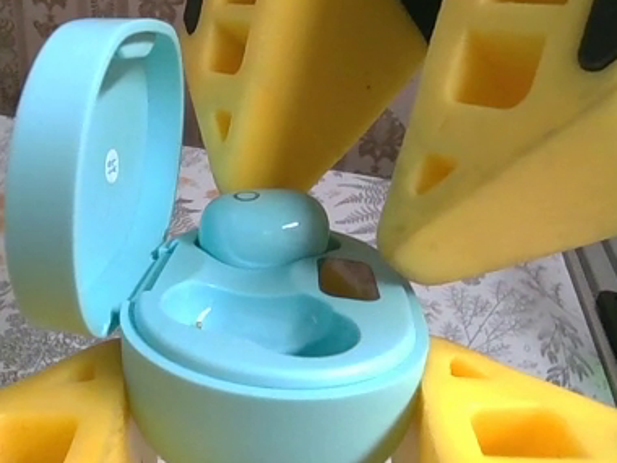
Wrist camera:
With x growing to the right, is centre_x minus the lid's x less than zero?
No.
Which should a helper touch first if told to work through the objects from right to left in this photo, the lid or the small glossy teal earbud @ column 250, row 229?
The small glossy teal earbud.
If a radar at the camera scanned the scene, which of the lid or the small glossy teal earbud @ column 250, row 229 would give the shorter echo delay?
The lid.
If a photographer sorted just the lid and the small glossy teal earbud @ column 250, row 229 into near and far layers, would the lid go in the background or the foreground?
The foreground.
